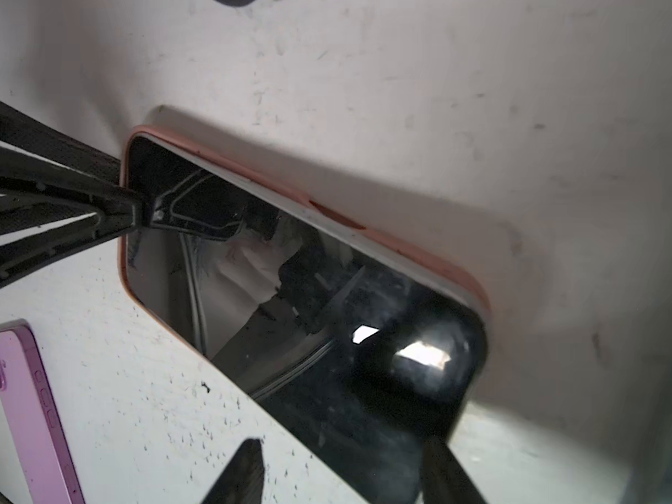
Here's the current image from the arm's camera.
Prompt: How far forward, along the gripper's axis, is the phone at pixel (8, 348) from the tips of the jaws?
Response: 13.9 centimetres

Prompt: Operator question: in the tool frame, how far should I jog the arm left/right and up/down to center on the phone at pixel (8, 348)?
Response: left 22.8 centimetres and down 8.7 centimetres

